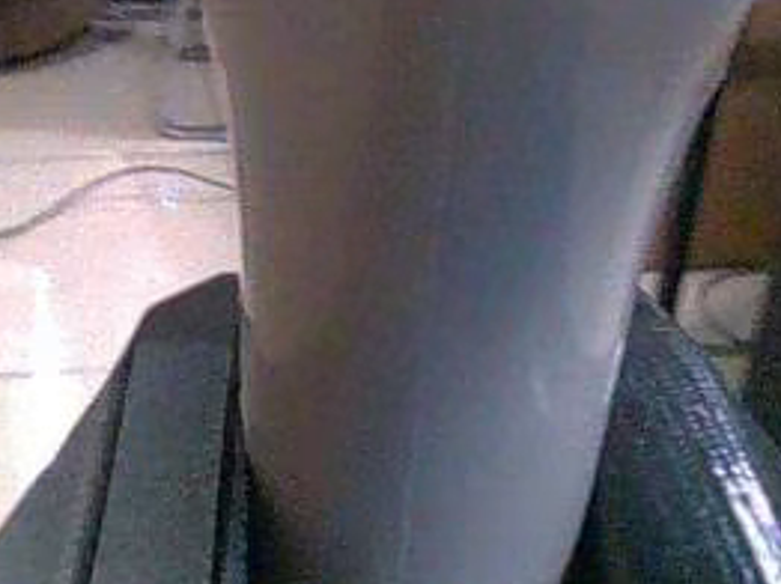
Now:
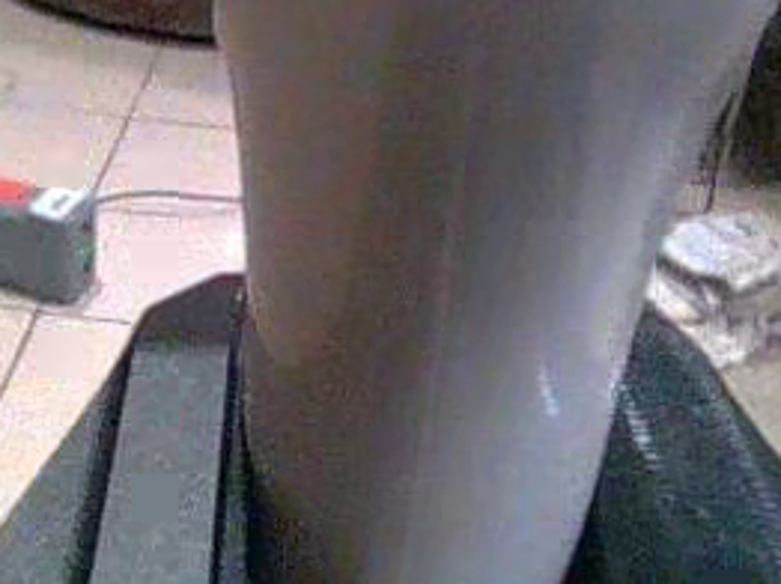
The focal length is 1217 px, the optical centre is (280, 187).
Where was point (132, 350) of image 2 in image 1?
on the gripper
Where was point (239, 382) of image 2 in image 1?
on the gripper
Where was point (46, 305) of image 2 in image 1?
out of view
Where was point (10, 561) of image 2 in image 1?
on the gripper
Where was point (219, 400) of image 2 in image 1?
on the gripper
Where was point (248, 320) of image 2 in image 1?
on the gripper
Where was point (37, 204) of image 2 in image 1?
out of view
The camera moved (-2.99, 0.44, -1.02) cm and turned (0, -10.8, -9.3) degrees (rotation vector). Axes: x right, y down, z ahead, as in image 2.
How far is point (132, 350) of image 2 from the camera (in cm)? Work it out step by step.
Match in image 1: it moves with the camera, so can't triangulate
Depth ≈ 7.8 cm
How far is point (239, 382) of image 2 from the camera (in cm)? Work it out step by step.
Match in image 1: it moves with the camera, so can't triangulate
Depth ≈ 7.2 cm
